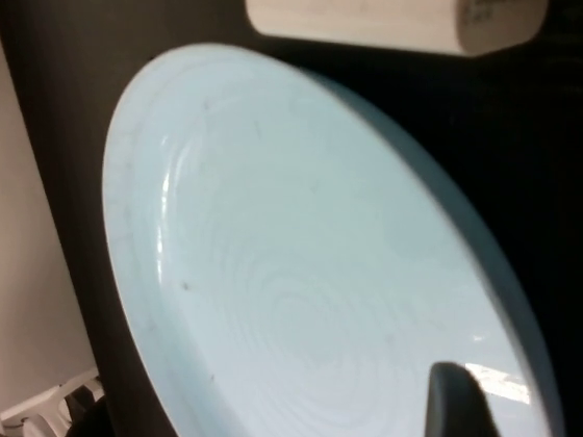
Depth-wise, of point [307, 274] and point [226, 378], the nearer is point [307, 274].
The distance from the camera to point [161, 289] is 25.9 centimeters.
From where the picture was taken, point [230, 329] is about 23.9 centimeters away.
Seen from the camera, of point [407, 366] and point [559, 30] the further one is point [407, 366].
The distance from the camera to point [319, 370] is 20.3 centimeters.
